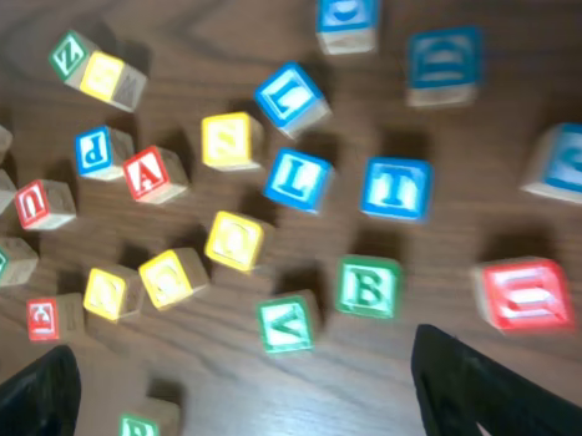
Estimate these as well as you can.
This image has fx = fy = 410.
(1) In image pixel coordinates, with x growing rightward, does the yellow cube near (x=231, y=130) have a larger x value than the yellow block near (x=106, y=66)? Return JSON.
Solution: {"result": "yes"}
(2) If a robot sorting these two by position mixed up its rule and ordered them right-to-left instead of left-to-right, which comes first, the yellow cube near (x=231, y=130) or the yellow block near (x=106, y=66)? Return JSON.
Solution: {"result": "the yellow cube"}
